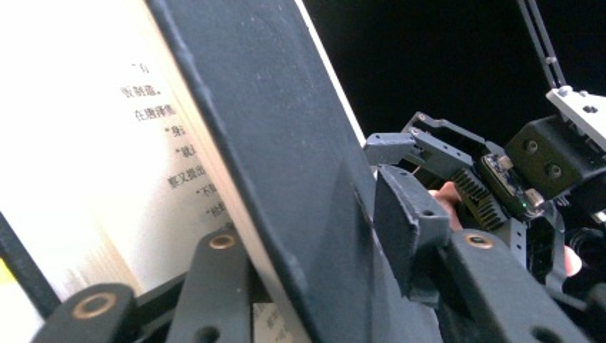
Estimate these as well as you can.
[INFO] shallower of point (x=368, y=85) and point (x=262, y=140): Point (x=262, y=140).
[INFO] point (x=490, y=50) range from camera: 946mm.
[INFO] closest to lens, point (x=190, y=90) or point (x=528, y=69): Point (x=190, y=90).
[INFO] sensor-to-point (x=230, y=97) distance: 59mm.
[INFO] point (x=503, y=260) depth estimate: 60mm.
